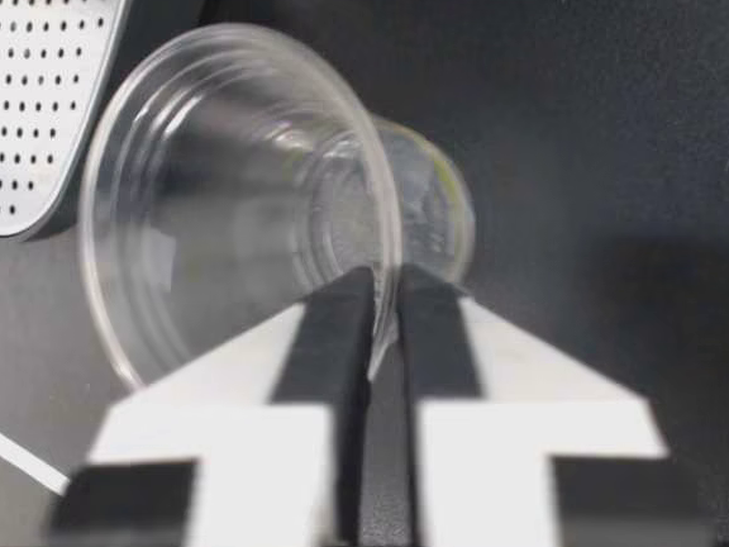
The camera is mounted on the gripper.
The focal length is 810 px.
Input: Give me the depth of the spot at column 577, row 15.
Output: about 19.9 cm
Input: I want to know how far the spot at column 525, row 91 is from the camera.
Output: about 20.7 cm
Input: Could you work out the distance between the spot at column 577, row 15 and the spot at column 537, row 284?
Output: about 6.7 cm
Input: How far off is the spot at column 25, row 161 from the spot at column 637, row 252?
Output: about 20.7 cm
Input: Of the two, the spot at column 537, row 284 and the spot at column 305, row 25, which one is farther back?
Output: the spot at column 305, row 25
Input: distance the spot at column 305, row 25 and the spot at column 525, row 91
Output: about 7.5 cm
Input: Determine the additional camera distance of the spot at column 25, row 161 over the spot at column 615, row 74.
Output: about 8.8 cm
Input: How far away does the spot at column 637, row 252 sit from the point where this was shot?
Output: about 19.4 cm
